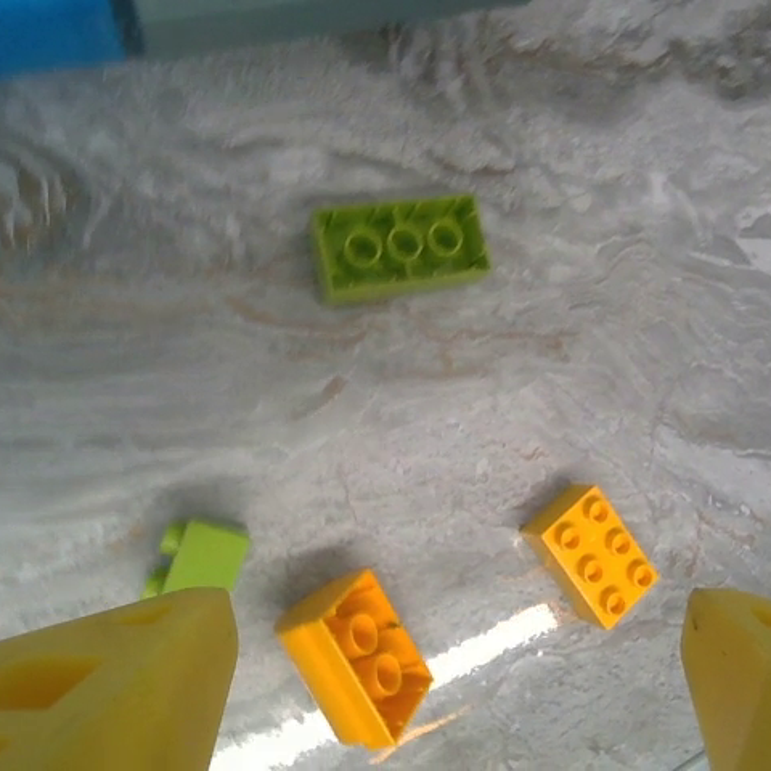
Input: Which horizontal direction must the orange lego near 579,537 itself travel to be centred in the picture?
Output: left
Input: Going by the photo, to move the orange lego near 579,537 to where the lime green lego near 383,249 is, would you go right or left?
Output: left
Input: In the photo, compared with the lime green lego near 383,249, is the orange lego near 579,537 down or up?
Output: down
